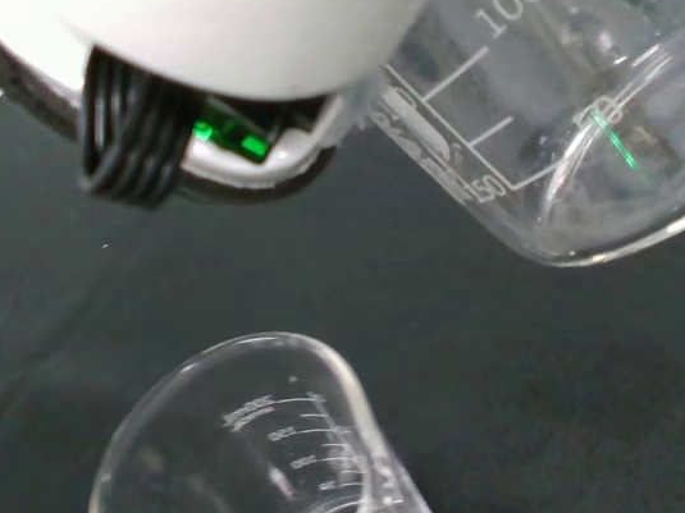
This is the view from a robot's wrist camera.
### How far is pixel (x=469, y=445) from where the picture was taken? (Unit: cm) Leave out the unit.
27.6

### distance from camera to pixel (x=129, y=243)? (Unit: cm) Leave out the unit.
42.3

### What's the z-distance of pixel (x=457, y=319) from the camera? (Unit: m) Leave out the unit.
0.314

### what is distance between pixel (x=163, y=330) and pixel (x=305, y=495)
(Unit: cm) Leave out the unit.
13.4

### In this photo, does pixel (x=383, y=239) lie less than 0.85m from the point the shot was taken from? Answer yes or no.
yes

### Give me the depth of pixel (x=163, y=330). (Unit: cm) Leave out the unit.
36.9

